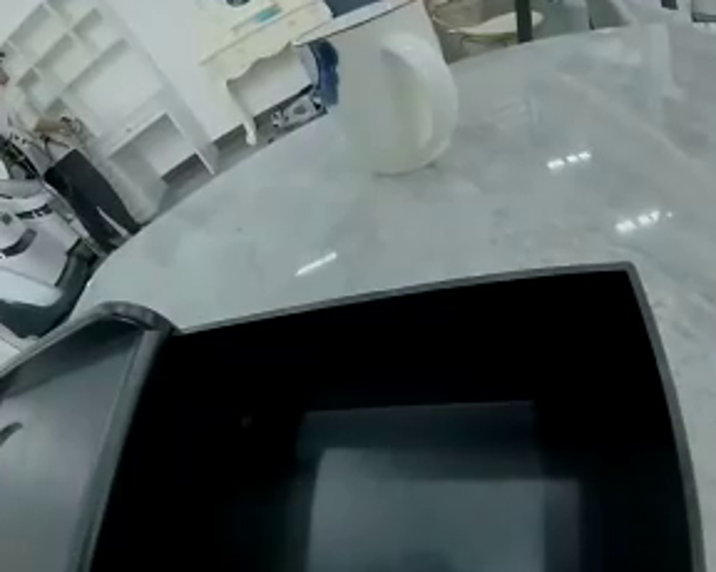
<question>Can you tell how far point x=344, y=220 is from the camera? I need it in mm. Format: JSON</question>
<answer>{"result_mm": 242}</answer>
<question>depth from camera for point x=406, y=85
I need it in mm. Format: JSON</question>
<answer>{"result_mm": 193}</answer>
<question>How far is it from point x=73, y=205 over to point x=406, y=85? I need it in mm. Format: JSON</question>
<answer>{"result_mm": 3145}</answer>
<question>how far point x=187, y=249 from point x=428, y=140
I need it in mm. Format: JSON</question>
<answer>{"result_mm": 208}</answer>
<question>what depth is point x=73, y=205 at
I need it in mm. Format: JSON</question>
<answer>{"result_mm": 2477}</answer>
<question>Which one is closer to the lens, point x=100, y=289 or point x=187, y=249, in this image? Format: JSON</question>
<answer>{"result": "point x=187, y=249"}</answer>
